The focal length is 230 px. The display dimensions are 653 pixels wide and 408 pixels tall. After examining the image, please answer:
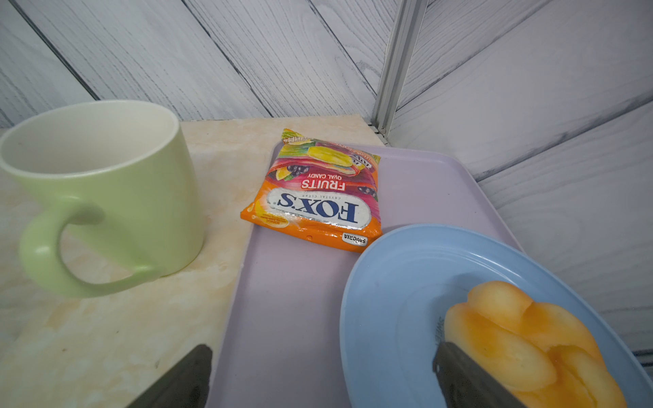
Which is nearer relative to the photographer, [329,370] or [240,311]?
[329,370]

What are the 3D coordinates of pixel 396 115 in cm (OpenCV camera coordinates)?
(14.6, -18.9, 45.5)

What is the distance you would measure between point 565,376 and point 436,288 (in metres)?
0.080

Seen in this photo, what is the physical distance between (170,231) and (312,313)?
0.112 m

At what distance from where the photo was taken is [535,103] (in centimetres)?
25.5

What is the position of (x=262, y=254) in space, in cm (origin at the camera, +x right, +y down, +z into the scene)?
(-5.3, 3.0, 19.9)

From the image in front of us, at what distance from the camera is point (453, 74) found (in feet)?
1.134

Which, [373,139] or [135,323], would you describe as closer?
[135,323]

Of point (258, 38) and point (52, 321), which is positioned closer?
point (52, 321)

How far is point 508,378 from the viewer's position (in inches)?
4.85

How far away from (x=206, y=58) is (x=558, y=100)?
0.432 meters

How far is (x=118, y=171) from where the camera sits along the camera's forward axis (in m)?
0.112

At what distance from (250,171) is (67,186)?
0.596 ft

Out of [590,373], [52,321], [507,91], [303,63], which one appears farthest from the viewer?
[303,63]

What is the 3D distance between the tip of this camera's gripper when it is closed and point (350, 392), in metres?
0.043

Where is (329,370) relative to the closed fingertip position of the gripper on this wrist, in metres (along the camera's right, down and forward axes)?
(0.004, 0.040, 0.050)

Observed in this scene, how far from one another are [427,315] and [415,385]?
48 millimetres

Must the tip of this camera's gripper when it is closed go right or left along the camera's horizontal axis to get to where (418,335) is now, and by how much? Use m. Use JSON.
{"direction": "right", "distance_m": 0.067}

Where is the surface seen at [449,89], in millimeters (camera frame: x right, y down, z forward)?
(196, -184, 354)

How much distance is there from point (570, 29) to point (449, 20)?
0.161 m

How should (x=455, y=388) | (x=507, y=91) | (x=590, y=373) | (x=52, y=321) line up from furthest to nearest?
(x=507, y=91), (x=52, y=321), (x=590, y=373), (x=455, y=388)

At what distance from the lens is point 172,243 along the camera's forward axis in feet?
0.530

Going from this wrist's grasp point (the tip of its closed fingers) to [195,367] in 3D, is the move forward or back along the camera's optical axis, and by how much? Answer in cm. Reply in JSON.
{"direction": "back", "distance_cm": 1.8}

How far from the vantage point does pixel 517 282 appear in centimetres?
19.0

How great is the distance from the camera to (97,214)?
11.6 centimetres

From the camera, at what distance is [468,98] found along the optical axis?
0.326 m

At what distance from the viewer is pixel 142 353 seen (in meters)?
0.147
